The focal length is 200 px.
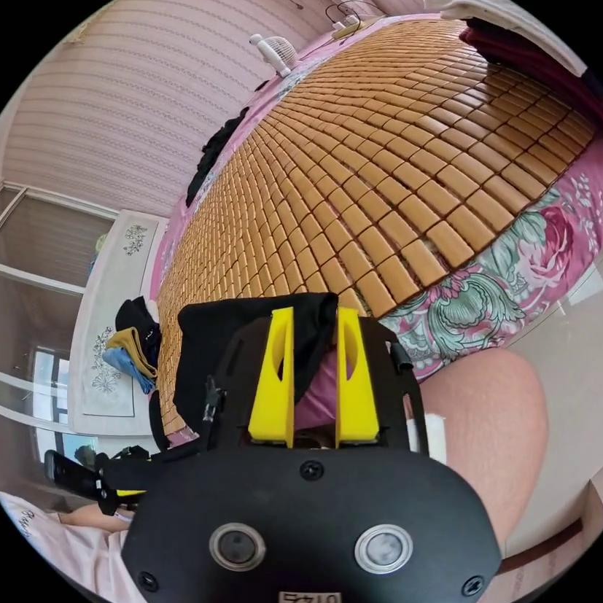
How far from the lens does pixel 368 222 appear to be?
0.601ft

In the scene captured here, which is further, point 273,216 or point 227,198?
point 227,198

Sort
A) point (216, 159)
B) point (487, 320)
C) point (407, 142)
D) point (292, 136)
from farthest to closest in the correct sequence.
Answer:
point (216, 159)
point (292, 136)
point (407, 142)
point (487, 320)

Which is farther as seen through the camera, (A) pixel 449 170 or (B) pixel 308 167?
(B) pixel 308 167

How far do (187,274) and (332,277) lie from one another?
0.578m

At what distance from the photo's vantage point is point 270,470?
4.2 centimetres

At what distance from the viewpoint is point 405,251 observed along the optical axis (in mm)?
153

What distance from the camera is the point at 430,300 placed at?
5.36 inches

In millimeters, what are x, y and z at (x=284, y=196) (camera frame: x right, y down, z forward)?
(-28, -164, 299)

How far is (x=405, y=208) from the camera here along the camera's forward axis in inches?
6.24

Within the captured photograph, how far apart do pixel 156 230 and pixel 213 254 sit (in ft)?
5.636

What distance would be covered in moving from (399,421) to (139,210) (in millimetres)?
2387

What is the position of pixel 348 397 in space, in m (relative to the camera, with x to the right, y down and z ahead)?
(0.016, 0.034, 0.066)

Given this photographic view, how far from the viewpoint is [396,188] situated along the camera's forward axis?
168mm

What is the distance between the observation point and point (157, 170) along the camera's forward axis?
1.339m

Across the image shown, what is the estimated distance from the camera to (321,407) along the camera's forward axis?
197 millimetres

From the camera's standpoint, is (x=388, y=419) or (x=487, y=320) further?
(x=487, y=320)

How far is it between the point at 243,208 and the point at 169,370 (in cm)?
56.5

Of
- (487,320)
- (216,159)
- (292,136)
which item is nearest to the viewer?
(487,320)

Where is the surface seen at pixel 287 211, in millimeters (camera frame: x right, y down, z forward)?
(-21, -130, 282)

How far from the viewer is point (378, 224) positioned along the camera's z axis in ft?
0.575

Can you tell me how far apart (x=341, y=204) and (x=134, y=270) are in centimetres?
173.2

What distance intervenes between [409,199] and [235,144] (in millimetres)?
898
